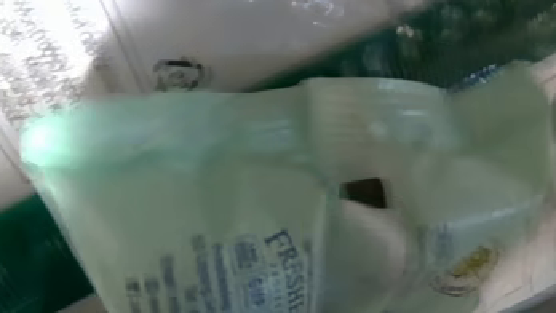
[request] Given 100 millimetres, is pixel (419, 197) nearer the camera than that?
[reply] yep
[request] Given 40 millimetres, is pixel (446, 181) nearer the camera than that?
[reply] nope
[request] Given 55 millimetres, is pixel (532, 13) nearer the camera than that?
[reply] nope
